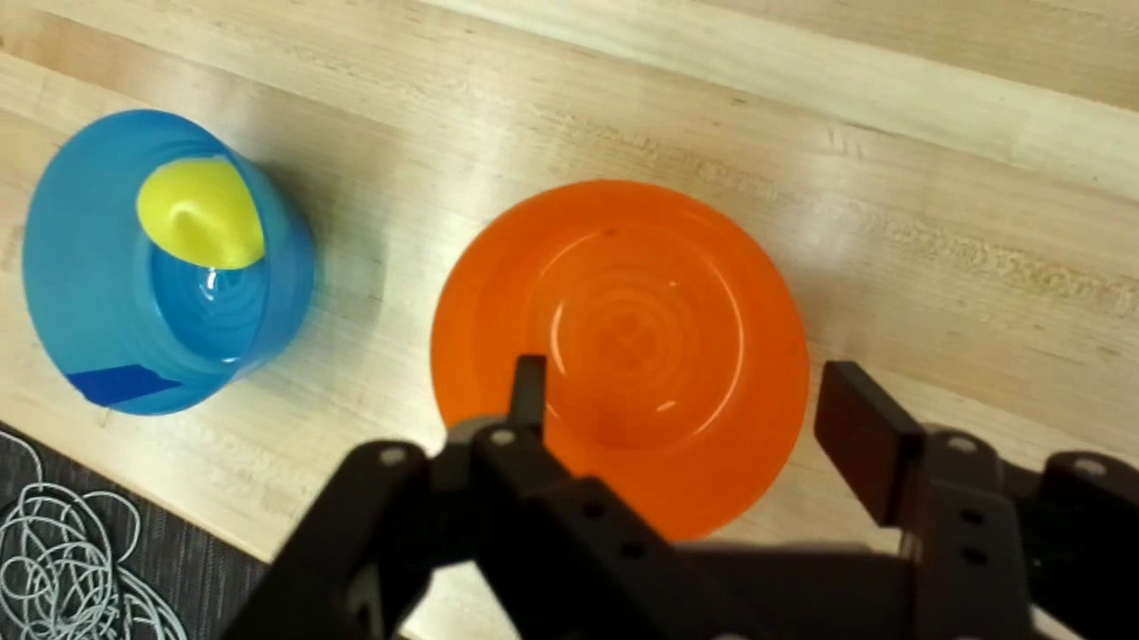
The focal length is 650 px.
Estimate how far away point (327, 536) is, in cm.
9.1
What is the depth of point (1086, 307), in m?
0.216
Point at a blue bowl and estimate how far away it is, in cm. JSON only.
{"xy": [84, 276], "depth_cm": 28.0}
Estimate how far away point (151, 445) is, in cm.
31.4
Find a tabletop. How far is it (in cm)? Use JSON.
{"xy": [908, 169], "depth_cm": 22.9}
